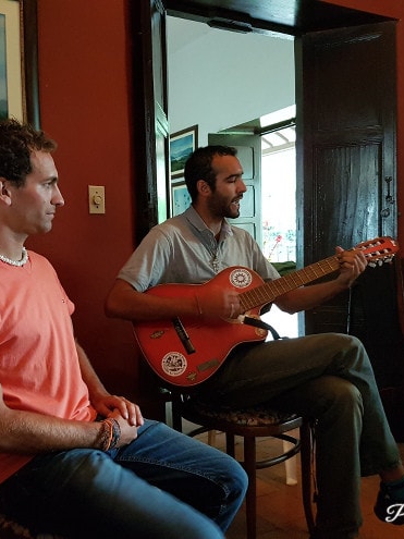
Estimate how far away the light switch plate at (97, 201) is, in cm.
199.6
